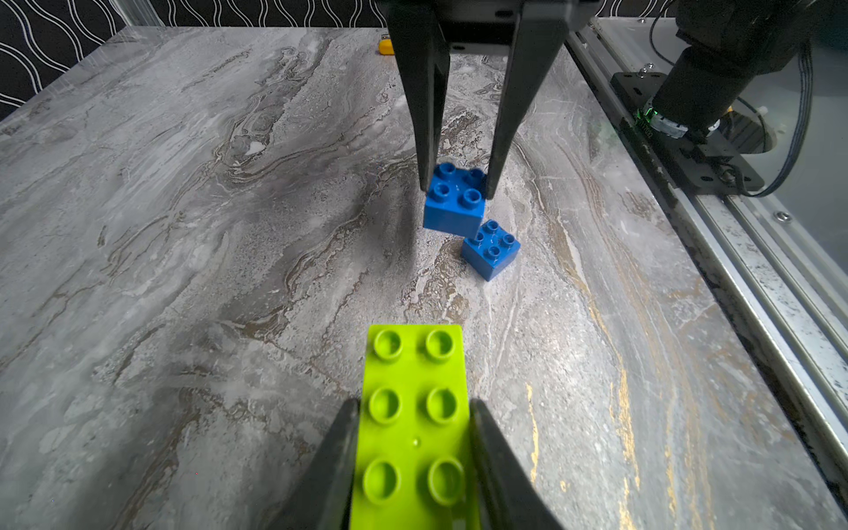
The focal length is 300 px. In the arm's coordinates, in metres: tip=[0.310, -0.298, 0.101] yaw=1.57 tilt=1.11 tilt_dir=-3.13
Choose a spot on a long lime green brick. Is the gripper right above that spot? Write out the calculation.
Long lime green brick: pixel (413, 479)
Spot straight below the gripper: (418, 418)
Error right in the image ≈ -0.001 m
Error up in the image ≈ -0.015 m
Image right, in the arm's axes = (cos(yaw), sin(yaw)) = (cos(1.57), sin(1.57)) = (0.001, 1.000)
Image up, in the arm's axes = (-sin(yaw), cos(yaw)) = (-1.000, 0.001)
Move = error right * image right + error up * image up = -0.001 * (0.001, 1.000) + (-0.015) * (-1.000, 0.001) = (0.015, -0.001) m
New position = tip + move = (0.310, -0.298) + (0.015, -0.001) = (0.325, -0.299) m
Distance to move = sqrt(0.015^2 + (-0.001)^2) = 0.015 m
Lined up (within 0.02 m)? 0.015 < 0.02, so yes
